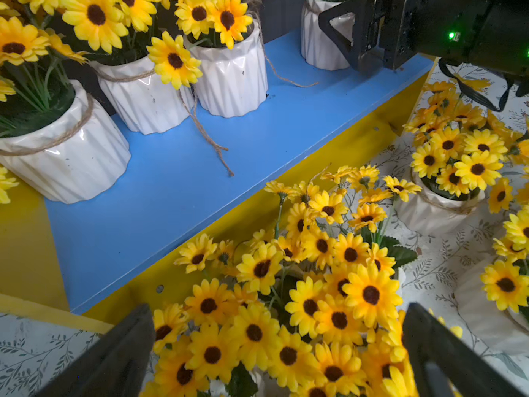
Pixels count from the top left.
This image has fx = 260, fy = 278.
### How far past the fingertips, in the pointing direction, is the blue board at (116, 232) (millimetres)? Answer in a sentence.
The blue board at (116, 232) lies ahead of the gripper tips, along the gripper axis, by 124 millimetres.

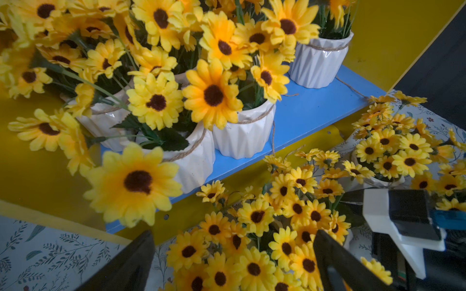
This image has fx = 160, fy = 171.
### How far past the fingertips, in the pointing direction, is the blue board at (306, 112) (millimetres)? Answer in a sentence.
The blue board at (306, 112) lies ahead of the gripper tips, along the gripper axis, by 214 millimetres.

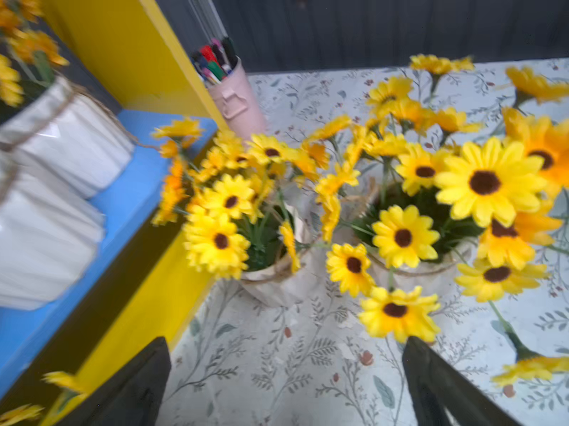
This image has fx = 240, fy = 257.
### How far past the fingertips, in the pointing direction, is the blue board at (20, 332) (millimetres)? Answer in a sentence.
The blue board at (20, 332) lies ahead of the gripper tips, along the gripper axis, by 60 millimetres.

